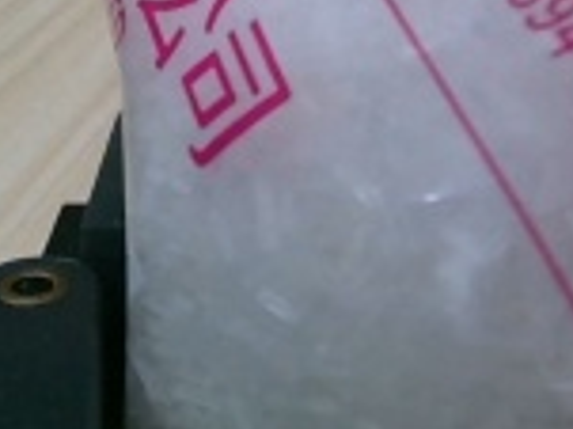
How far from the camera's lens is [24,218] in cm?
17.7

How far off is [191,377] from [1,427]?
0.060 feet

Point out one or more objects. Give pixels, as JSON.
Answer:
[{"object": "bag", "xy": [502, 180]}]

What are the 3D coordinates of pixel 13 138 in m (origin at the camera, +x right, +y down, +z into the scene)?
(-0.064, -0.018, 0.188)

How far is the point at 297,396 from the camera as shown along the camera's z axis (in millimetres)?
69

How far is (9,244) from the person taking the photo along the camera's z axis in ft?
0.571

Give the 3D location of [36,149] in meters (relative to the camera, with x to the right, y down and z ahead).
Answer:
(-0.057, -0.015, 0.185)

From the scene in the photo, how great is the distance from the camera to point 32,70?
19.8 centimetres

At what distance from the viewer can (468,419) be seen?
6.3cm

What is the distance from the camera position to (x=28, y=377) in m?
0.066

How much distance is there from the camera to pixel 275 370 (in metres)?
0.070

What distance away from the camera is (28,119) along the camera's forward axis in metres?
0.190
